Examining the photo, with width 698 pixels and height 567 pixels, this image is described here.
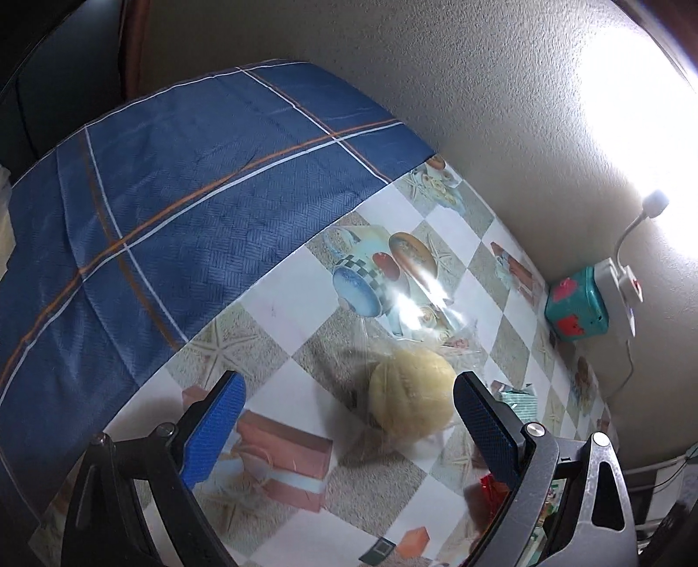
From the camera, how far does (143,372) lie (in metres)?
0.11

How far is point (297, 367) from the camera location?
0.15m

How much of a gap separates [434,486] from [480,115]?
0.40m

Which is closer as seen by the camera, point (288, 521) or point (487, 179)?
point (288, 521)

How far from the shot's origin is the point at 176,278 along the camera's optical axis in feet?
0.46

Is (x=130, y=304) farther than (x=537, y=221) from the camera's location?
No

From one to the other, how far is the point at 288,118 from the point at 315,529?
0.35m

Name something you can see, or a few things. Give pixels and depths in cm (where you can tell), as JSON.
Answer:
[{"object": "blue plaid cloth", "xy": [174, 196], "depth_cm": 15.5}, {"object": "clear wrapper", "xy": [412, 399]}]

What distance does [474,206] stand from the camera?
0.30 meters

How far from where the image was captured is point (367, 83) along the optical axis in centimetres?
30.0

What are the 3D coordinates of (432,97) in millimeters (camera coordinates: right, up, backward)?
(113, 271, -269)

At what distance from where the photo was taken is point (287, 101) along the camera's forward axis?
242mm

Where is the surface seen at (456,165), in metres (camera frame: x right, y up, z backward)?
(0.150, 0.186, -0.316)

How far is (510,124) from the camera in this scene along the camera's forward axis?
0.23 m

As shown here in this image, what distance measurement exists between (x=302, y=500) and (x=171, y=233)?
0.19m

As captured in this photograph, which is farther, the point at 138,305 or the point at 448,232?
the point at 448,232

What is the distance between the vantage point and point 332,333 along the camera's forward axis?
6.72 inches

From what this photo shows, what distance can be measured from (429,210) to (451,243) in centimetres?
4.0
